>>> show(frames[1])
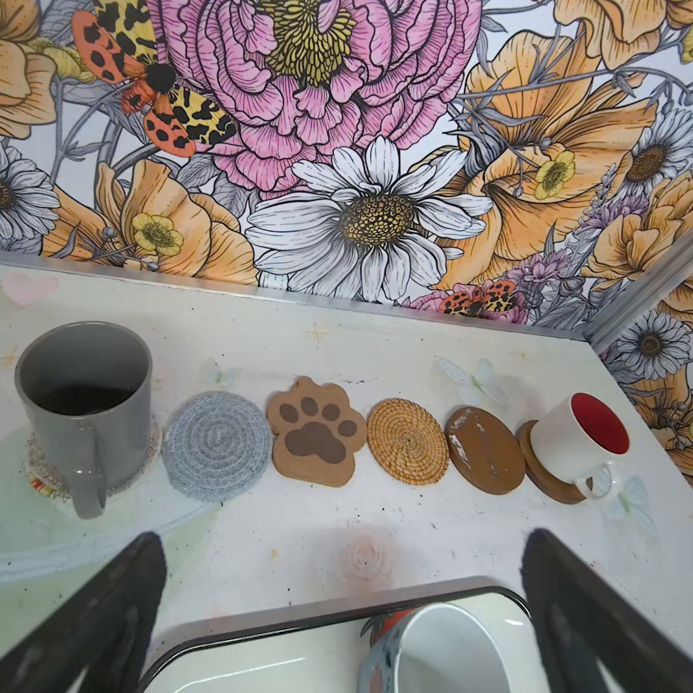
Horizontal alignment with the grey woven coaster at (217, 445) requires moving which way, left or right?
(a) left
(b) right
(a)
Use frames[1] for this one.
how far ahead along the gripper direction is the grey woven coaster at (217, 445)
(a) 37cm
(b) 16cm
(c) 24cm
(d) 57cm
(c)
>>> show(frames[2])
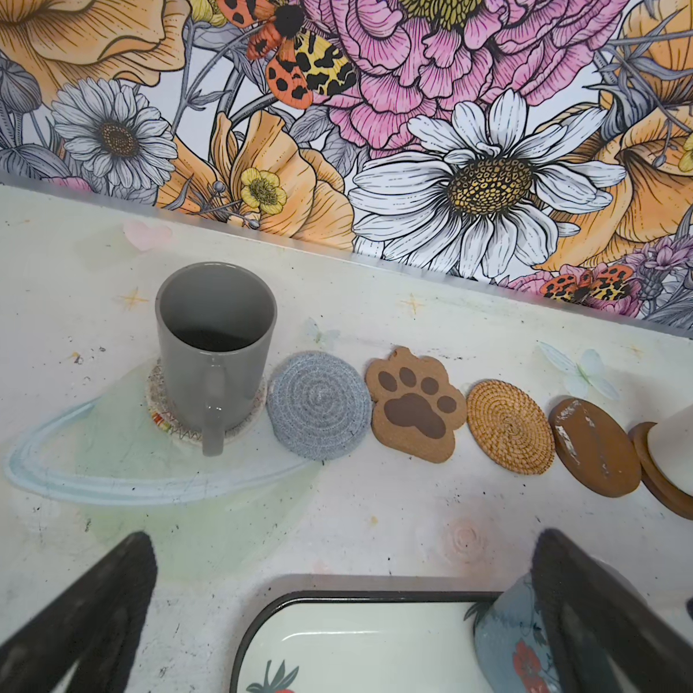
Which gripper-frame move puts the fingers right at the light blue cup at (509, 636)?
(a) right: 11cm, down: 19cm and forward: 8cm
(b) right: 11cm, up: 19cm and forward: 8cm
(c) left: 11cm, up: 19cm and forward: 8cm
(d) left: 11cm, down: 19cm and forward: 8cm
(a)
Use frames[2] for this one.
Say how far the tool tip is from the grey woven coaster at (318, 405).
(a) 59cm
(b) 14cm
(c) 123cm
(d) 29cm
(d)
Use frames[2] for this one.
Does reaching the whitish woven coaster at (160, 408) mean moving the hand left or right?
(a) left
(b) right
(a)
